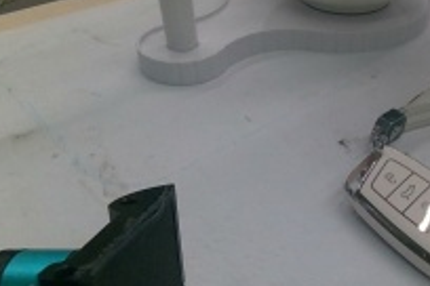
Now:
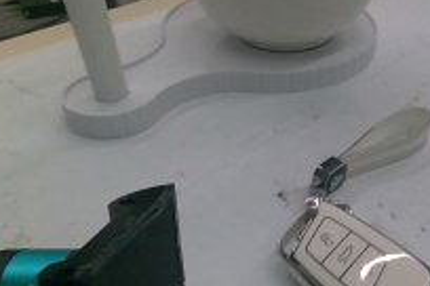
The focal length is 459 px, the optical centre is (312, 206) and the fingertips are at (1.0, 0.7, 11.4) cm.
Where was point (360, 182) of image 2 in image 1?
[417, 135]
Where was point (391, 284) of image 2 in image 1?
out of view
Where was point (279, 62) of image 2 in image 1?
[338, 23]
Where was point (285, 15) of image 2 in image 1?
out of view
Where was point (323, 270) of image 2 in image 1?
[387, 204]
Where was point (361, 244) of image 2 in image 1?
[423, 184]
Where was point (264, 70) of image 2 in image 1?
[324, 30]
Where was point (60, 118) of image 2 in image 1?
[134, 64]
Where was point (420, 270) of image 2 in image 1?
out of view
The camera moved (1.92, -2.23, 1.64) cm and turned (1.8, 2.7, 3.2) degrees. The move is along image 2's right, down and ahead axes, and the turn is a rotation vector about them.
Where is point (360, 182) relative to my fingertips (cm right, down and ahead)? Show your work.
In image 1: (417, 135)
Lens distortion: small
With the camera's turn undone = (417, 135) rotated by (-1.8, -2.7, -3.2) degrees = (390, 145)
Shift in y = 145 − 182 = -37 px
Pixels from centre = 145 − 206 = -61 px
Depth = (focal length × move down − pixels from centre × move ahead) / shift = (459 × (-2.23) − (-61) × 1.64) / (-37) = (-1023.57 − (-100.04)) / (-37) = -923.53 / (-37) = 25.0 cm
Right of the camera = (x − centre x) × depth / focal length = (360 − 312) × 25.0 / 459 = 2.6 cm
Down from the camera = (y − centre y) × depth / focal length = (182 − 206) × 25.0 / 459 = -1.3 cm
From the fingertips = (right, down, depth) − fingertips = (2.6, -1.3, 25.0) − (1.0, 0.7, 11.4) = (1.6, -2.0, 13.6) cm
Between the fingers? no
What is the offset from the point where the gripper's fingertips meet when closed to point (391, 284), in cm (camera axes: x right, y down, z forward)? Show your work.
In image 1: out of view, so can't triangulate
Estimated depth ≈ 18.3 cm
Right of the camera = (x − centre x) × depth / focal length = (391 − 312) × 18.3 / 459 = 3.1 cm
Down from the camera = (y − centre y) × depth / focal length = (284 − 206) × 18.3 / 459 = 3.1 cm
From the fingertips = (right, down, depth) − fingertips = (3.1, 3.1, 18.3) − (1.0, 0.7, 11.4) = (2.1, 2.4, 6.9) cm
Between the fingers? no
